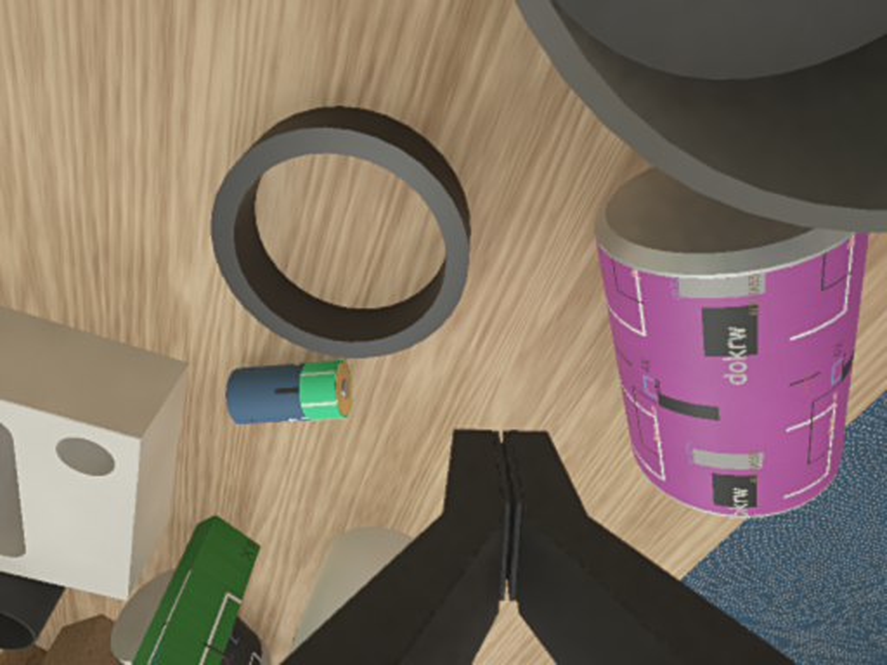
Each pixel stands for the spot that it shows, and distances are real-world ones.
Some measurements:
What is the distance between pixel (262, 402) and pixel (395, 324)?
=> 7.1 centimeters
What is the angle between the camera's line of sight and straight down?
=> 37 degrees
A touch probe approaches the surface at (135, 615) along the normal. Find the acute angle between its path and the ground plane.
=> 0 degrees
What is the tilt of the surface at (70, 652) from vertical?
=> 1 degree
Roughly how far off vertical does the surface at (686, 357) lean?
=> 57 degrees
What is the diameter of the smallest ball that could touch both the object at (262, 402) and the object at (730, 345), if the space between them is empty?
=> 11.6 centimeters
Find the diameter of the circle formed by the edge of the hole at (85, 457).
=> 2.4 centimeters
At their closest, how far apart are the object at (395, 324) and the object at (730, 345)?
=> 4.2 centimeters
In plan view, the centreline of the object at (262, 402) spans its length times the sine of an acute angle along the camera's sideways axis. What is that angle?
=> 77 degrees
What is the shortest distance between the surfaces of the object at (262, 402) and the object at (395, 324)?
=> 1.5 centimeters
